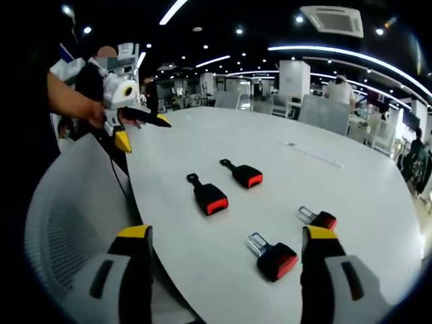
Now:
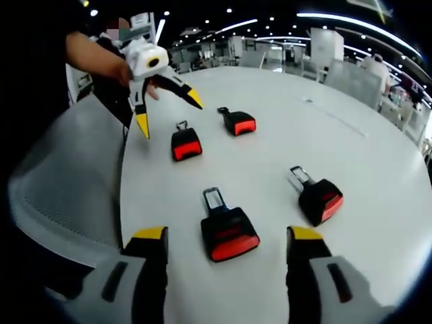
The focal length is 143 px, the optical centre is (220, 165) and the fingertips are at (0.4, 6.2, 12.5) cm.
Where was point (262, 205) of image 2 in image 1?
[287, 238]
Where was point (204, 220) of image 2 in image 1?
[261, 256]
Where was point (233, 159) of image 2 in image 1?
[254, 209]
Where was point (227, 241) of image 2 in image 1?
[283, 264]
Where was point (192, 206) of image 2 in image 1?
[239, 251]
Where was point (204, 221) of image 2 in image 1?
[261, 257]
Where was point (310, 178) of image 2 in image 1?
[313, 213]
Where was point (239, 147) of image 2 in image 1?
[253, 197]
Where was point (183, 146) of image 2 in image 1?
[213, 203]
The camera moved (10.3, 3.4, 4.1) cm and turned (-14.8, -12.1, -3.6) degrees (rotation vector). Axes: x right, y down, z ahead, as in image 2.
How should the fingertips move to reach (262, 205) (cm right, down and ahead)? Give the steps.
Match in image 1: (287, 238)
Lens distortion: too large to triangulate
Depth by eye ≈ 16.5 cm
Right of the camera ≈ 5.1 cm
Down from the camera ≈ 5.0 cm
Offset = (right, down, depth) − fingertips = (5.1, 5.0, 16.5) − (0.4, 6.2, 12.5) = (4.7, -1.2, 4.0) cm
If I closed now, would that point be between the fingertips? no
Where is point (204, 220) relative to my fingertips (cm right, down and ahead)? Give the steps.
Match in image 1: (261, 256)
Lens distortion: too large to triangulate
Depth by eye ≈ 13.7 cm
Right of the camera ≈ -1.6 cm
Down from the camera ≈ 5.6 cm
Offset = (right, down, depth) − fingertips = (-1.6, 5.6, 13.7) − (0.4, 6.2, 12.5) = (-2.0, -0.6, 1.2) cm
If I closed now, would that point be between the fingertips? maybe
